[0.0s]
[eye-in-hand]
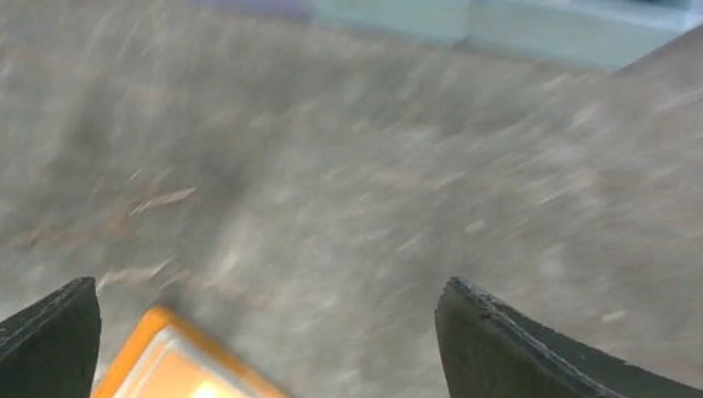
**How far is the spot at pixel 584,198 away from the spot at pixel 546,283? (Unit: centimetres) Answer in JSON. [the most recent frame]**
{"answer_cm": 4.3}

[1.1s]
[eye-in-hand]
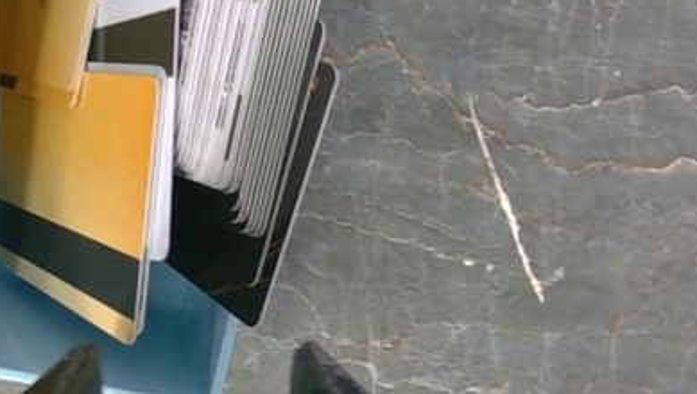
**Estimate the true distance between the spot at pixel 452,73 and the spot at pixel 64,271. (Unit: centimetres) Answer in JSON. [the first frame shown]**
{"answer_cm": 22.4}

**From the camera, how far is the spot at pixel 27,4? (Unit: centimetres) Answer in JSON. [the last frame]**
{"answer_cm": 18.2}

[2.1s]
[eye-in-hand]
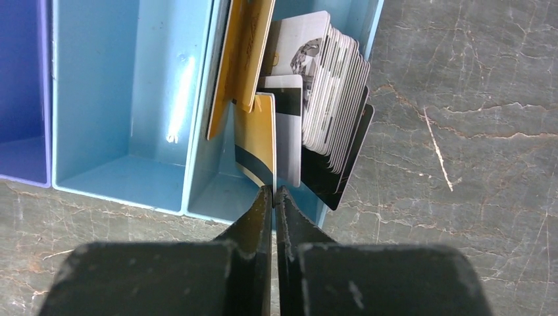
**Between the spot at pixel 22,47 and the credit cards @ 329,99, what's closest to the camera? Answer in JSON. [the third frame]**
{"answer": "credit cards @ 329,99"}

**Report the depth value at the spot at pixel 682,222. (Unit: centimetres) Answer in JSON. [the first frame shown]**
{"answer_cm": 29.3}

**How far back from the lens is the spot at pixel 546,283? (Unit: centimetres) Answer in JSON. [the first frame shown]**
{"answer_cm": 29.6}

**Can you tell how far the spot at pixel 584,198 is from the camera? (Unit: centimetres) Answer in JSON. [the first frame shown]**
{"answer_cm": 29.7}

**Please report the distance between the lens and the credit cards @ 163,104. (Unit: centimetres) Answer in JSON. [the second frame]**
{"answer_cm": 14.7}

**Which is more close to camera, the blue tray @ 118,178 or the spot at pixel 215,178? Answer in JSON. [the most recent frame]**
{"answer": "blue tray @ 118,178"}

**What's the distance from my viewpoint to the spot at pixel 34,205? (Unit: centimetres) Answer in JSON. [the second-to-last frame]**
{"answer_cm": 18.2}

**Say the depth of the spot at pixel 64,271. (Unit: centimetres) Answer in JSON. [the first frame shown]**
{"answer_cm": 31.5}

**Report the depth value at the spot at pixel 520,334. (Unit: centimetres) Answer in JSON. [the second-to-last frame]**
{"answer_cm": 25.8}

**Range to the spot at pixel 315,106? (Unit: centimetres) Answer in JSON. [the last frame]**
{"answer_cm": 12.9}

